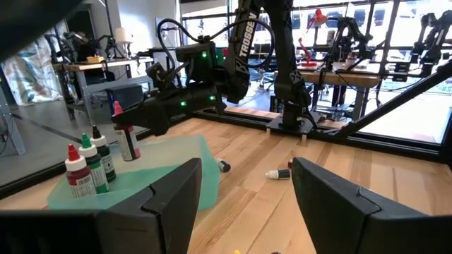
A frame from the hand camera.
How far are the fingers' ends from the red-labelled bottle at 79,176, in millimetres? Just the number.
353
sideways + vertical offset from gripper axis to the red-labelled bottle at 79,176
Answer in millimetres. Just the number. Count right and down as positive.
-245, 138
